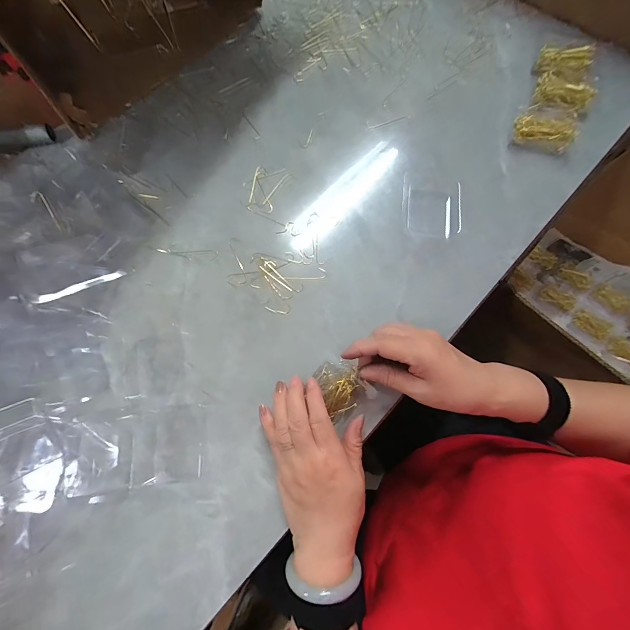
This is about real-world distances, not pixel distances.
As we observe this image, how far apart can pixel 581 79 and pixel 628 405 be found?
448mm

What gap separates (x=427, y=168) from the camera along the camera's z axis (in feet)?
1.363

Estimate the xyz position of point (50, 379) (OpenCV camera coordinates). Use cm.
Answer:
(-29.7, 7.3, 35.6)

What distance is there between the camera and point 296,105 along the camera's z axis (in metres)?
0.462

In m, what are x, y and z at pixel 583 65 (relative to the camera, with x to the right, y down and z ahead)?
(0.379, -0.351, 0.445)

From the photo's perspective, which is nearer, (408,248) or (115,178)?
(408,248)

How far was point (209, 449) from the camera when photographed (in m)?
0.328

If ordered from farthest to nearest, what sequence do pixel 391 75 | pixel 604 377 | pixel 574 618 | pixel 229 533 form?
1. pixel 391 75
2. pixel 604 377
3. pixel 229 533
4. pixel 574 618

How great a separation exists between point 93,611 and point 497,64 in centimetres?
84.2

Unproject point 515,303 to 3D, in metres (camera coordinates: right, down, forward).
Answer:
(0.289, -0.017, 0.456)

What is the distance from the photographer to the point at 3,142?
17.35 inches

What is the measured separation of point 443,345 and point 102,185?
47.0 centimetres

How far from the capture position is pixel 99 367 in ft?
1.180

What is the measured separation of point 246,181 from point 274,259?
123mm

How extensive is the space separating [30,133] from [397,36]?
55.8cm

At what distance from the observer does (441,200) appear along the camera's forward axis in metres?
0.407

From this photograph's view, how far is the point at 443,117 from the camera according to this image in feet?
1.442

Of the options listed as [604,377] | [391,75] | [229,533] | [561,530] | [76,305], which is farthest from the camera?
[391,75]

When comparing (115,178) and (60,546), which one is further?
(115,178)

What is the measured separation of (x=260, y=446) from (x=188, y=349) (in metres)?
0.135

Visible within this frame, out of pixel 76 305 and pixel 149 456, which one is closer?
pixel 149 456

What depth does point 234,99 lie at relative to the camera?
47.2 centimetres

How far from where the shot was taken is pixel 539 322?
1.450 ft
